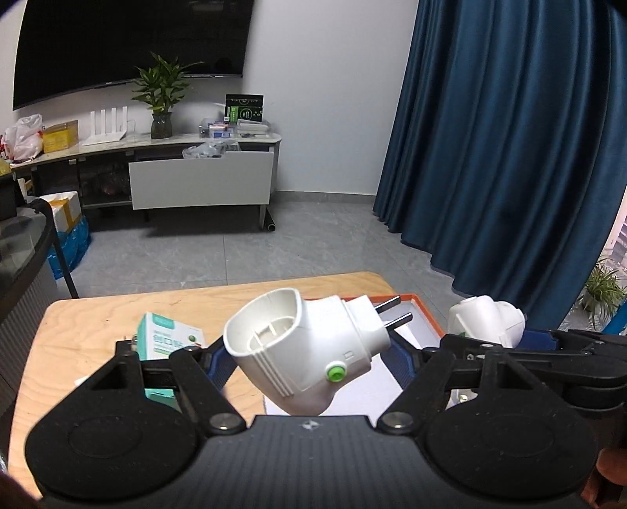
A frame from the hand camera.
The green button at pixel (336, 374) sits 4.4 inches from the camera.
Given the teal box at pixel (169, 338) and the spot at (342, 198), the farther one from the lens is the spot at (342, 198).
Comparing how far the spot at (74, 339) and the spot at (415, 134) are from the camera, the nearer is the spot at (74, 339).
